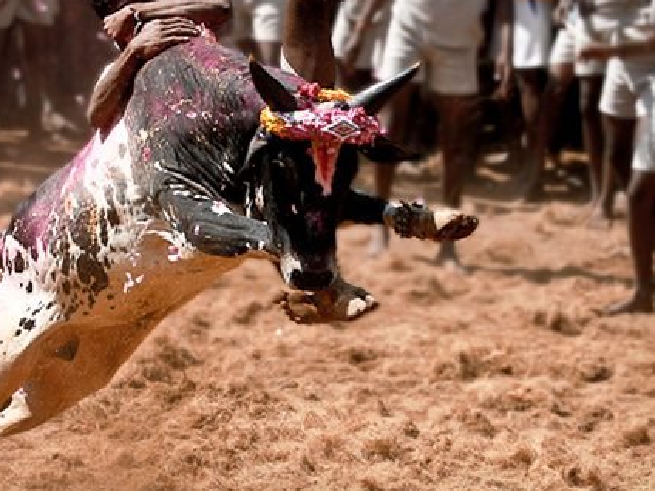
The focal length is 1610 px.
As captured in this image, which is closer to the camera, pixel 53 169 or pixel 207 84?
pixel 207 84

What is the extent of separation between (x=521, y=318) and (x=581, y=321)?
33 cm

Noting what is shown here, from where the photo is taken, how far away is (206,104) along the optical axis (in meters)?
4.88

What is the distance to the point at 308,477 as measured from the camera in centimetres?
642

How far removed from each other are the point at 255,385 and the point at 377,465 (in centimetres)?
113

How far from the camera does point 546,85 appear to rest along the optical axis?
11.5 metres

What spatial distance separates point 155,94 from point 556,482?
2466 mm

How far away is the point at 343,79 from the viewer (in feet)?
35.5

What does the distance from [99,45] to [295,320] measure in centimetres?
927

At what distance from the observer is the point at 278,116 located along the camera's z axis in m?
4.48

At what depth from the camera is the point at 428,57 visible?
10036 millimetres

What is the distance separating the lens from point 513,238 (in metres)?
10.5

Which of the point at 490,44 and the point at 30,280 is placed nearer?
the point at 30,280

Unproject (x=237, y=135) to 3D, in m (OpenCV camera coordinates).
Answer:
(-0.27, -0.33, 4.82)

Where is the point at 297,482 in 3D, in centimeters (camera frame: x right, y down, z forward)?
(-12, 94, 637)

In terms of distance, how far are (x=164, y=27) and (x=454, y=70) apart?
5011 mm

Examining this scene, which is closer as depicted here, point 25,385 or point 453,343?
point 25,385

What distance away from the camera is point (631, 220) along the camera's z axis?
29.1 feet

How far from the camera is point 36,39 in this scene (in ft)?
40.5

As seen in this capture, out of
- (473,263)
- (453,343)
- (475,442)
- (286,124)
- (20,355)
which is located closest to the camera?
(286,124)

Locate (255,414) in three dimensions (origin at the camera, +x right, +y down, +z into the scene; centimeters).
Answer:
(-32, 75, 713)

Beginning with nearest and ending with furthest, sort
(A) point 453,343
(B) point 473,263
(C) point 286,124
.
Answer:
(C) point 286,124 → (A) point 453,343 → (B) point 473,263

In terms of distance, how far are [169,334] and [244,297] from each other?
95 cm
